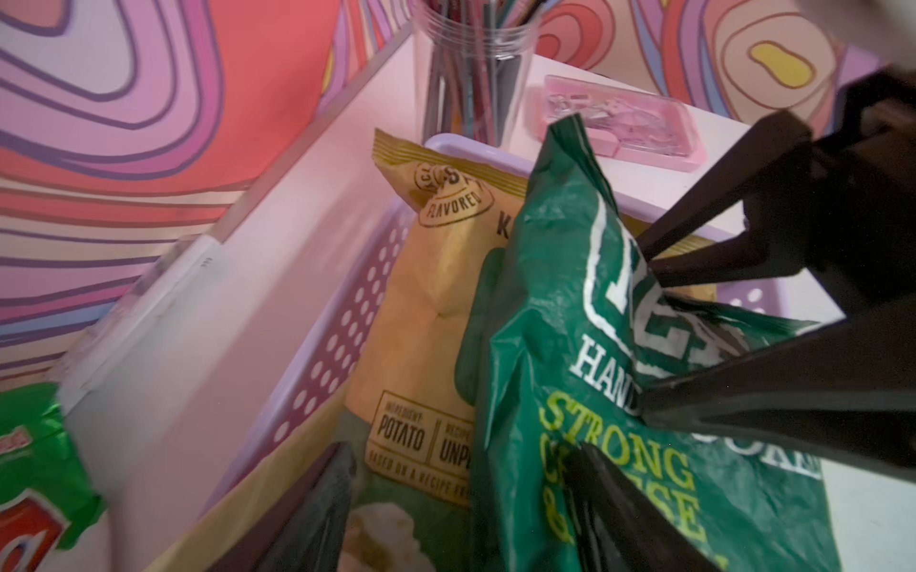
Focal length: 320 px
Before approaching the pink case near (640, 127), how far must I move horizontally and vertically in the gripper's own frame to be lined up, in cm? Right by 21.7 cm / up by 6.9 cm
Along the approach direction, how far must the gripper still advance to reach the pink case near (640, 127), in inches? 14.0 in
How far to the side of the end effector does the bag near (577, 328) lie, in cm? Right by 3.8 cm
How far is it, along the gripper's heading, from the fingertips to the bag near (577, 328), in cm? 2.4 cm
